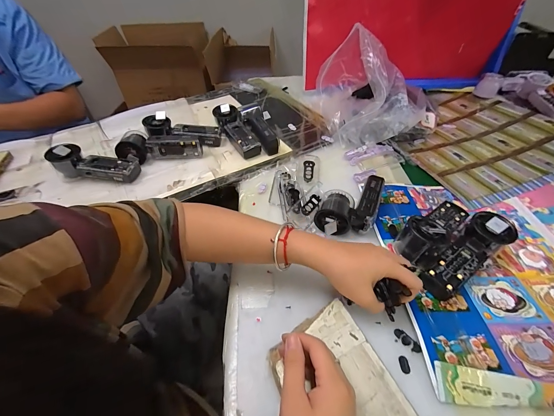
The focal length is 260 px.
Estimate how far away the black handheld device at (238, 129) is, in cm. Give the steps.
Endpoints: (219, 104), (254, 157)
Physical size ≈ 14.4 cm
Apparent size = sqrt((254 - 219)^2 + (157 - 104)^2) = 64 px
Depth = focal length * physical size / apparent size = 260 * 14.4 / 64 = 58.5 cm
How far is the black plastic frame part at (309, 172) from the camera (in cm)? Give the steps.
Endpoints: (308, 160), (308, 182)
Physical size ≈ 4.5 cm
Apparent size = 182 - 160 = 22 px
Depth = focal length * physical size / apparent size = 260 * 4.5 / 22 = 53.2 cm
